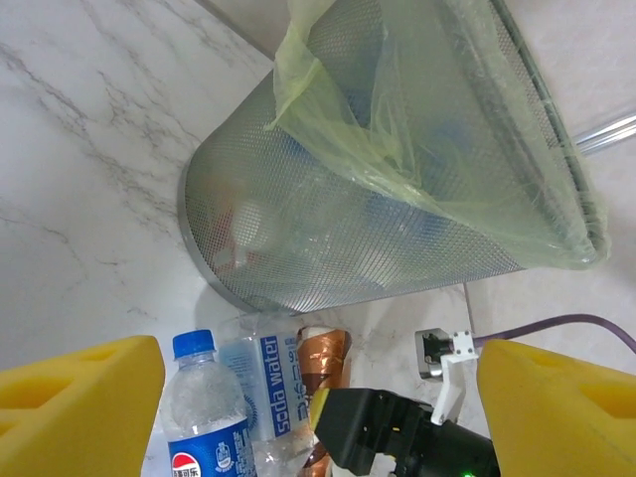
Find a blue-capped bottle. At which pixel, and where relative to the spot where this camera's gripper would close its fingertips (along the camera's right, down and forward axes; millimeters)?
[204,397], offset (-82, 86, 182)

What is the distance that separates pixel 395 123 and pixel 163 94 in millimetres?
298

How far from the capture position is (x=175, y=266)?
34.2cm

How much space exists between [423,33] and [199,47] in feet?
1.218

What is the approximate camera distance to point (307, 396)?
13.37 inches

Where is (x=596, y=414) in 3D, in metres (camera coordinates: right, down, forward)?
(0.044, 0.028, 0.061)

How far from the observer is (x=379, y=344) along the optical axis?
0.521 metres

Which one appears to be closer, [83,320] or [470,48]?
[470,48]

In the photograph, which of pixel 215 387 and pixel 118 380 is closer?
pixel 118 380

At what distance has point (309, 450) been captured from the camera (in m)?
0.323

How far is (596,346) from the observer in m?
0.649

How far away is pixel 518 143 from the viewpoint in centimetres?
16.5

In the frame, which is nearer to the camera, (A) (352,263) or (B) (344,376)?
(A) (352,263)

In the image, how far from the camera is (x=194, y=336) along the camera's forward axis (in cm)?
29.4

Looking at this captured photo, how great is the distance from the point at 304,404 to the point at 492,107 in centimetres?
26.7

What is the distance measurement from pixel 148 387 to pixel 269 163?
198 millimetres

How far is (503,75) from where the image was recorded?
0.162 m

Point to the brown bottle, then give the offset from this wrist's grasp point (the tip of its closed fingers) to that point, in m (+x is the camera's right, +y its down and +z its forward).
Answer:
(323, 360), offset (0.005, 0.083, 0.260)

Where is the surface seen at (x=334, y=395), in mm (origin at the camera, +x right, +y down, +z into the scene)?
(14, 127, 312)

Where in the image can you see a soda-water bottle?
(263,383)
